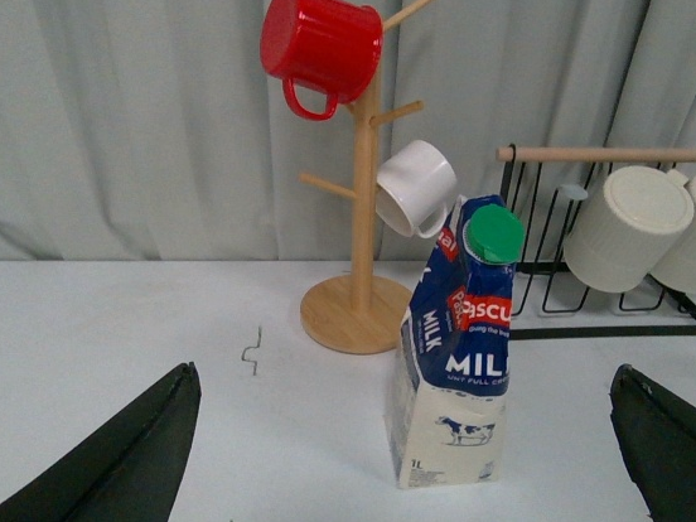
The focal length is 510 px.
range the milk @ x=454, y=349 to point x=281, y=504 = 176 millimeters
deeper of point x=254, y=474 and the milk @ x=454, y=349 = point x=254, y=474
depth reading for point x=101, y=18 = 456 millimeters
